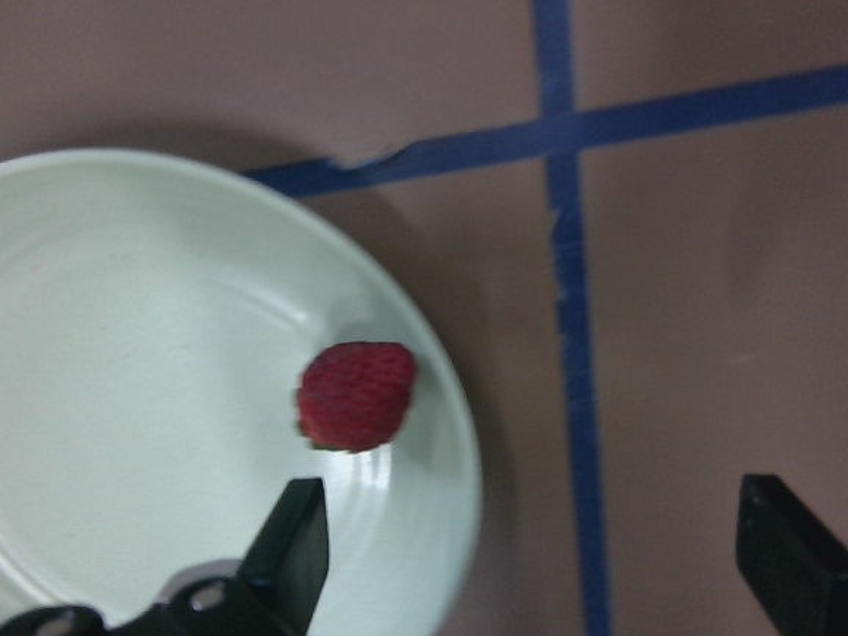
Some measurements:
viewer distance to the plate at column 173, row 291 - 20 centimetres
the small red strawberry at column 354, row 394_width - 3 centimetres
